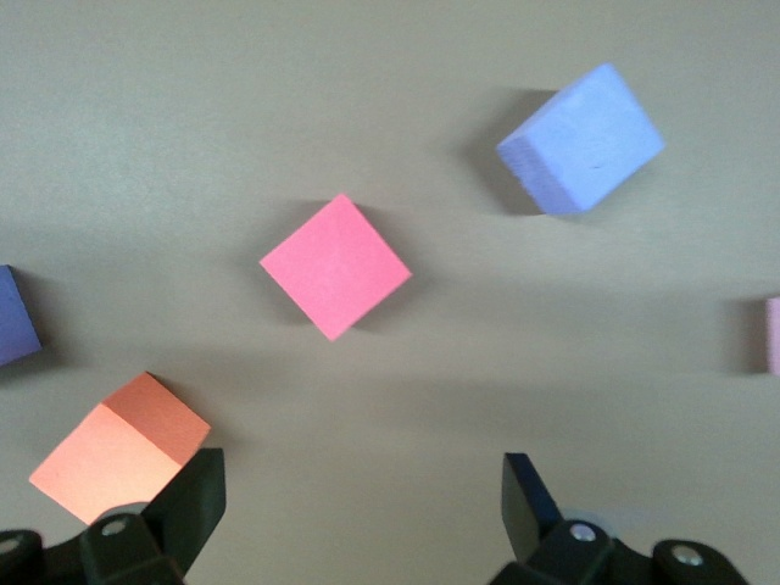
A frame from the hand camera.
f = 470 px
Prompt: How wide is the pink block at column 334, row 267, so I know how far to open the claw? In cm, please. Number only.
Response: 5.9

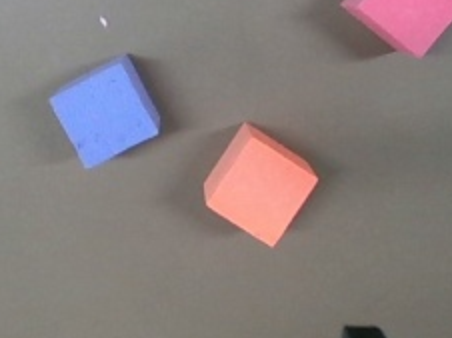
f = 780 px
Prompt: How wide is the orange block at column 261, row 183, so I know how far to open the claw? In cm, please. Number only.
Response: 6.6

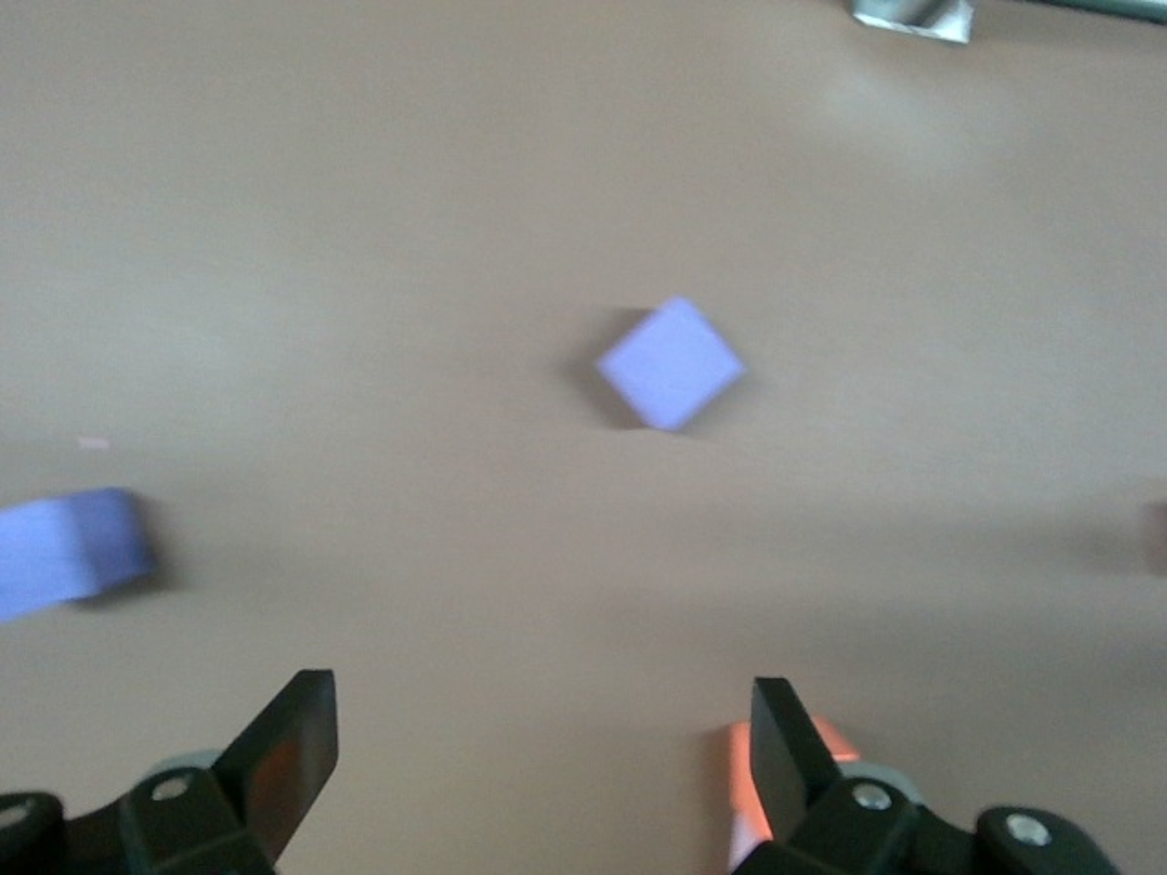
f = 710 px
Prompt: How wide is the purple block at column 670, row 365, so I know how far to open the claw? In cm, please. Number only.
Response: 6.6

